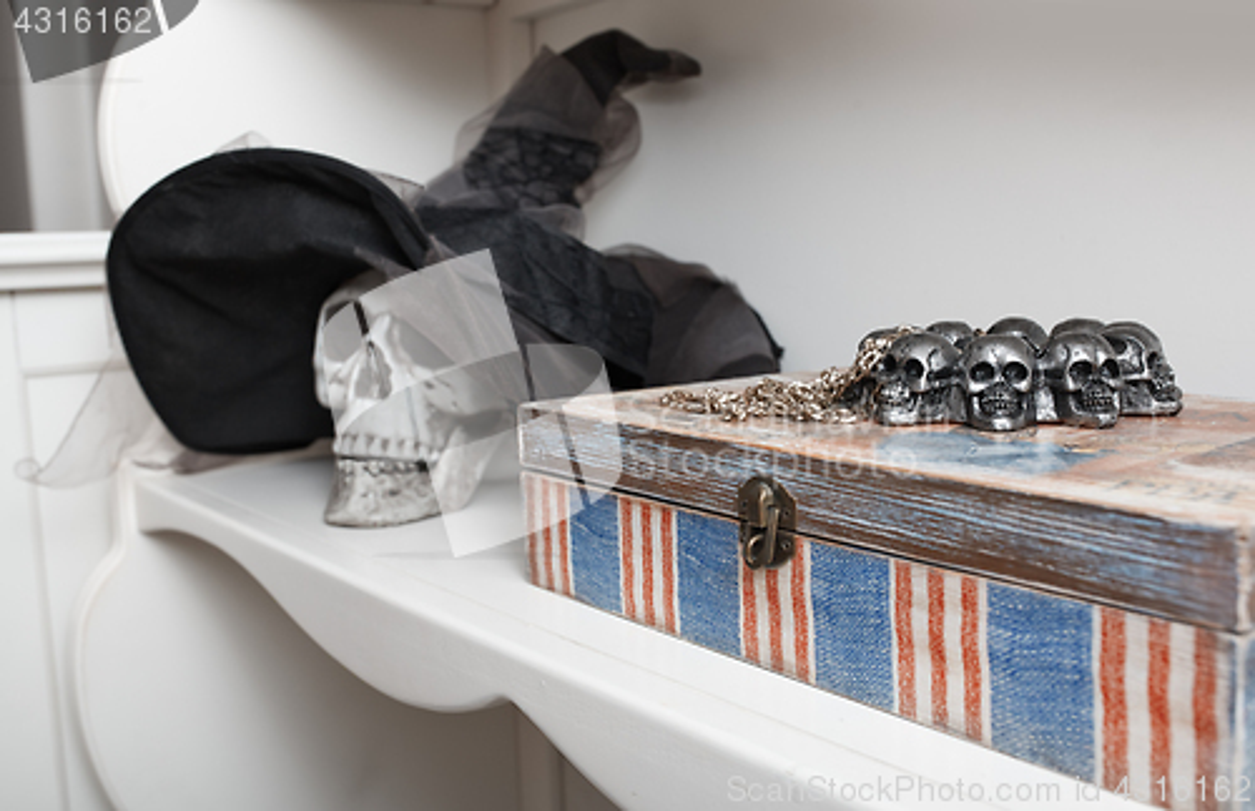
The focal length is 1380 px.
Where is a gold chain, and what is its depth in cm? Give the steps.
Location: (794, 392)
Edge pixels: (663, 405), (917, 330)
Size in the image = √((917 − 663)² + (405 − 330)²) = 265 px
Physical size ≈ 11.2 cm
Depth = focal length × physical size / size in the image = 1380 × 11.2 / 265 = 58.3 cm
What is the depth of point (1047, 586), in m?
0.46
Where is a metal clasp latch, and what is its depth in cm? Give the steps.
Location: (766, 523)
Edge pixels: (761, 478), (769, 566)
Size in the image = √((769 − 761)² + (566 − 478)²) = 88 px
Physical size ≈ 3.3 cm
Depth = focal length × physical size / size in the image = 1380 × 3.3 / 88 = 51.8 cm
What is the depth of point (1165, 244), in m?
0.66
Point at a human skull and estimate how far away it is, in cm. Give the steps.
Location: (397, 418)
Edge pixels: (357, 279), (425, 515)
Size in the image = √((425 − 357)² + (515 − 279)²) = 246 px
Physical size ≈ 13.6 cm
Depth = focal length × physical size / size in the image = 1380 × 13.6 / 246 = 76.3 cm
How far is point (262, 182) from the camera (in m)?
0.73
